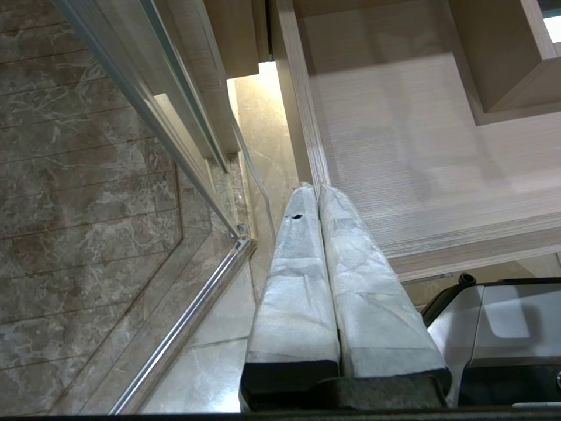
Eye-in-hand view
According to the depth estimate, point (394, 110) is 52.7 centimeters from the camera.
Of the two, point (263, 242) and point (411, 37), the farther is point (263, 242).
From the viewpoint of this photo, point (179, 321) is 67.9 centimeters away.
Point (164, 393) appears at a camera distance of 67.7 centimeters.
